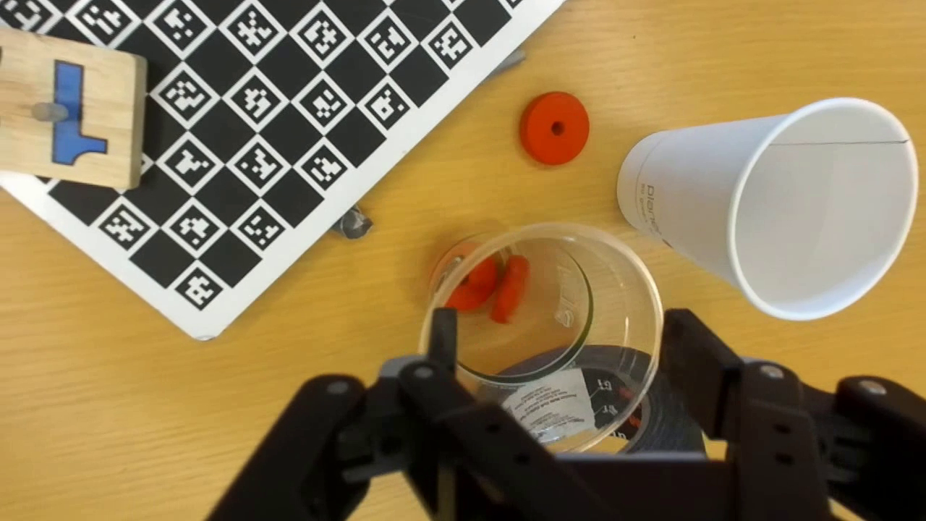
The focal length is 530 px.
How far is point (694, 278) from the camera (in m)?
0.329
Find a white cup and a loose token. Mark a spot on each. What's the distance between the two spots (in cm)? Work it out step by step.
White cup: pixel (684, 195), depth: about 23.0 cm
Loose token: pixel (555, 129), depth: about 27.8 cm
Offset in the image plane: about 6.3 cm
Depth offset = 27.8 - 23.0 = 4.8 cm
Distance = sqrt(offset in the image plane^2 + depth offset^2) = sqrt(6.3^2 + 4.8^2) = 7.9 cm
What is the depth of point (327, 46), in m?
0.231
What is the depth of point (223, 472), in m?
0.289
